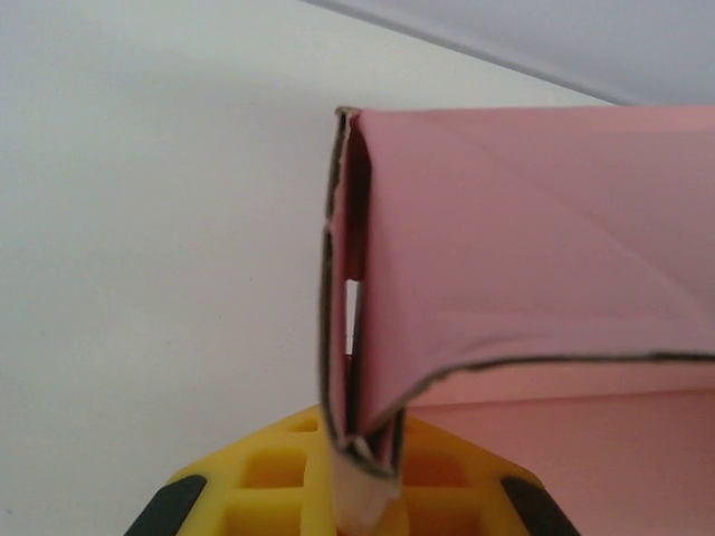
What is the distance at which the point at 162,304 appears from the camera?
0.759ft

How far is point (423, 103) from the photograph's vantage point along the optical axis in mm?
359

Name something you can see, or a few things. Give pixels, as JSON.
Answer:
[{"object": "paper box", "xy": [536, 246]}]

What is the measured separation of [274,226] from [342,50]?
0.176m

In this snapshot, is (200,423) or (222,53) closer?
(200,423)

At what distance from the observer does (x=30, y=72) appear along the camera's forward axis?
0.847ft

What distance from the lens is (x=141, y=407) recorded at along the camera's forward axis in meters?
0.209

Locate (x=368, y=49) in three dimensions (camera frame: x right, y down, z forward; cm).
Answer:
(1.2, -18.2, 36.4)

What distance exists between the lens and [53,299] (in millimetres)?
215

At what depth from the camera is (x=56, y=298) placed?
21.6cm

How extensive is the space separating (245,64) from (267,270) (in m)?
0.161

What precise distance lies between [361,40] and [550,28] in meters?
0.201

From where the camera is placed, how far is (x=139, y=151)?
0.261 meters

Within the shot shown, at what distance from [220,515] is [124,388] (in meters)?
0.183

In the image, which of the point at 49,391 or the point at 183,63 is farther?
the point at 183,63

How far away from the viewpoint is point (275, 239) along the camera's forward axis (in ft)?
0.876

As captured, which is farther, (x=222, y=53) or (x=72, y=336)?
(x=222, y=53)

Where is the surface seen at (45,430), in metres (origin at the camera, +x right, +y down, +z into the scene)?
(-0.138, 0.072, 0.194)
